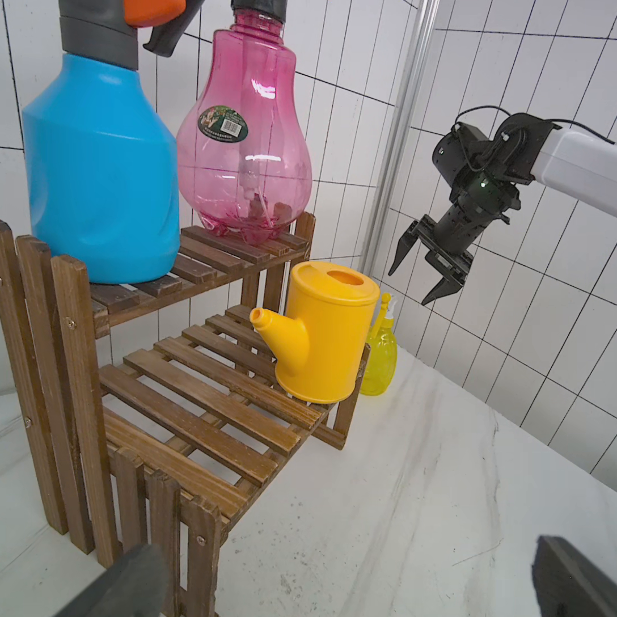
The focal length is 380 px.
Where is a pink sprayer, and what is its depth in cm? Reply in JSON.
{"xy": [244, 157], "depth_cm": 34.6}
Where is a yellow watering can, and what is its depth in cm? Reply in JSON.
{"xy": [316, 339], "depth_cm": 38.1}
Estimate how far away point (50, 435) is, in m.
0.318
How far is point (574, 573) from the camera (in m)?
0.079
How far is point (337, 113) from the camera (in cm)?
73.5
